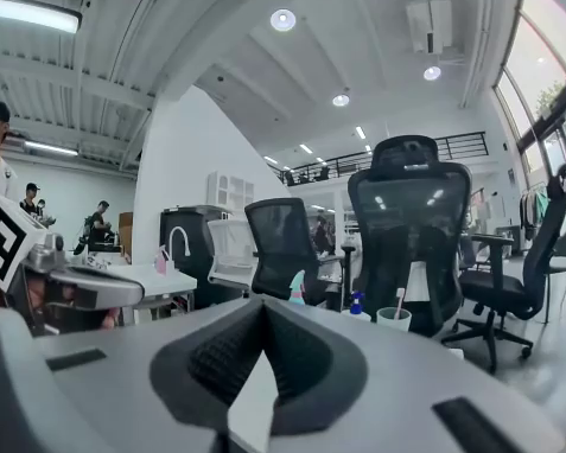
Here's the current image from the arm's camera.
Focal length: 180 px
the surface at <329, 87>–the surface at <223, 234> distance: 526 cm.
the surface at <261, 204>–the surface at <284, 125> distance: 588 cm.
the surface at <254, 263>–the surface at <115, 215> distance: 387 cm.
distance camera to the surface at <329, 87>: 423 cm.
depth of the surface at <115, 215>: 297 cm.
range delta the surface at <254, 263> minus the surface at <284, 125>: -447 cm.
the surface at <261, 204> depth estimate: 101 cm.
